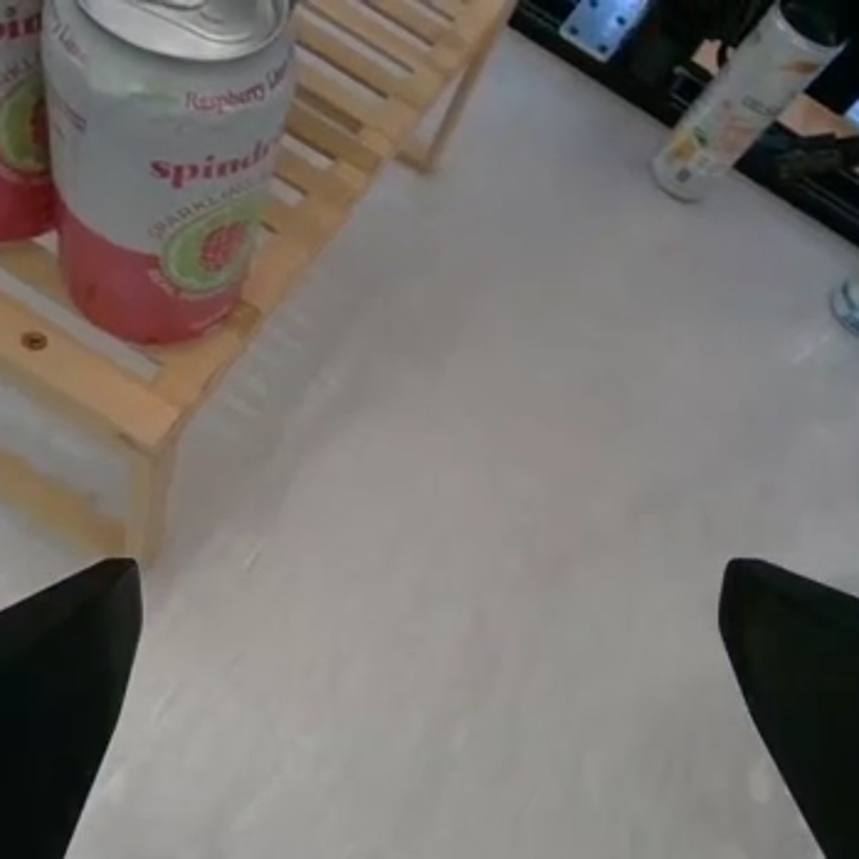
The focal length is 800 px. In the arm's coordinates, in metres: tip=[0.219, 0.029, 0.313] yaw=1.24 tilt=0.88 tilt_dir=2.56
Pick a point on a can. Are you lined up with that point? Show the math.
Can: at (171, 72)
Where the gripper would land if it went straight down: (179, 795)
Error right in the image ≈ -0.046 m
Error up in the image ≈ 0.133 m
Image right, in the arm's axes = (cos(yaw), sin(yaw)) = (cos(1.24), sin(1.24)) = (0.325, 0.946)
Image up, in the arm's axes = (-sin(yaw), cos(yaw)) = (-0.946, 0.325)
Move = error right × image right + error up × image up = -0.046 × (0.325, 0.946) + 0.133 × (-0.946, 0.325) = (-0.141, 0.000) m
Target = tip + move = (0.219, 0.029) + (-0.141, 0.000) = (0.078, 0.029) m
Length of the move = √((-0.141)² + 0.000²) = 0.141 m
Lined up (within 0.02 m)? 0.141 ≥ 0.02, so no
